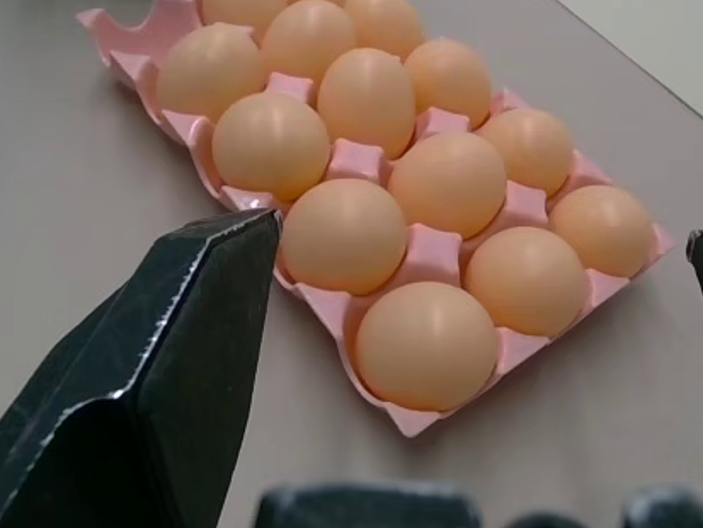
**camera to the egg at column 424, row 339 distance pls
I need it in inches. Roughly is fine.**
8 inches.

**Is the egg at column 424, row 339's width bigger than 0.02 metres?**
Yes.

